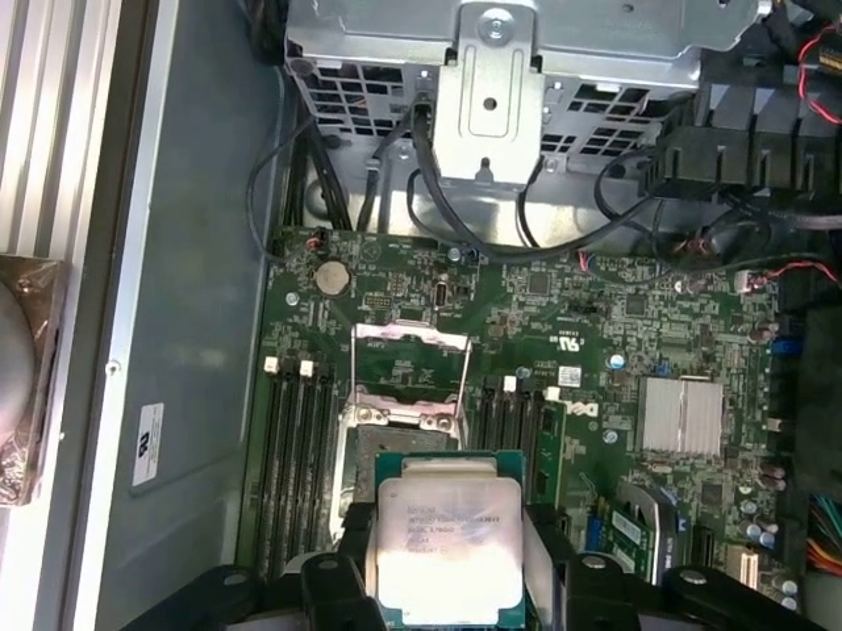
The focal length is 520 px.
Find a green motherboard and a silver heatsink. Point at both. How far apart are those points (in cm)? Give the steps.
Green motherboard: at (571, 345), depth: about 30.8 cm
Silver heatsink: at (679, 421), depth: about 29.5 cm
Gap in the image plane: about 7.2 cm
Depth gap = 30.8 - 29.5 = 1.3 cm
Distance = sqrt(gap in the image plane^2 + depth gap^2) = sqrt(7.2^2 + 1.3^2) = 7.3 cm
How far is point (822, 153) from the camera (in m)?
0.239
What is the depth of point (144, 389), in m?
0.192
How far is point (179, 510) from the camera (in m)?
0.233
